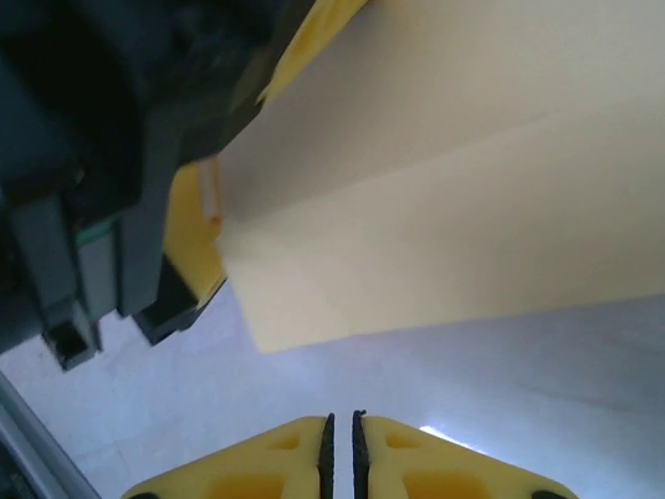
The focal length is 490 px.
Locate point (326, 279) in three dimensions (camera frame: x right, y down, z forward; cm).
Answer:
(-0.2, 0.9, 15.2)

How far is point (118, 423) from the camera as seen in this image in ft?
0.862

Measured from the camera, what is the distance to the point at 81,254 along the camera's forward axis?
76 millimetres

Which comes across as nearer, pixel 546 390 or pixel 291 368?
pixel 546 390

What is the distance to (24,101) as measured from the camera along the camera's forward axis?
61mm

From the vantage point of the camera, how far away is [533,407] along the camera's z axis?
0.126 metres

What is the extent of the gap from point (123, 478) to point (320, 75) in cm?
23.4

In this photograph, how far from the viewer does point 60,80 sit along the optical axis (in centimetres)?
6.9

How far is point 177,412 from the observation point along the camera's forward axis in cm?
22.8

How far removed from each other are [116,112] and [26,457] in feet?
1.239

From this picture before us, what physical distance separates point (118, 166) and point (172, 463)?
201 mm

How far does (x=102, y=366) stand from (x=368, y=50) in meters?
0.234

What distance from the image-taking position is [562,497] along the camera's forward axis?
0.198 ft

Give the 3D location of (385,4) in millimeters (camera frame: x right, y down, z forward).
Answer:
(15, -66, 133)

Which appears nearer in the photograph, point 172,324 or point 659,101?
point 659,101

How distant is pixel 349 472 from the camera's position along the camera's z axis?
0.164m

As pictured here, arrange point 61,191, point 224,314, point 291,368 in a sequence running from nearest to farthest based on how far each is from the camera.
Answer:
1. point 61,191
2. point 291,368
3. point 224,314

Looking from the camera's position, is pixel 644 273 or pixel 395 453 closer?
pixel 395 453

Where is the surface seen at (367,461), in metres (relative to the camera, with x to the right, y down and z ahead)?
(0.005, 0.031, 0.071)

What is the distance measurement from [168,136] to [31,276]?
31 mm

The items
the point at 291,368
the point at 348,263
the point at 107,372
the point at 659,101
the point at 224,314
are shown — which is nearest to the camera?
the point at 659,101

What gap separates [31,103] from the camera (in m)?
0.061

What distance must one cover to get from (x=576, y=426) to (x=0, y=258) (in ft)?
0.420
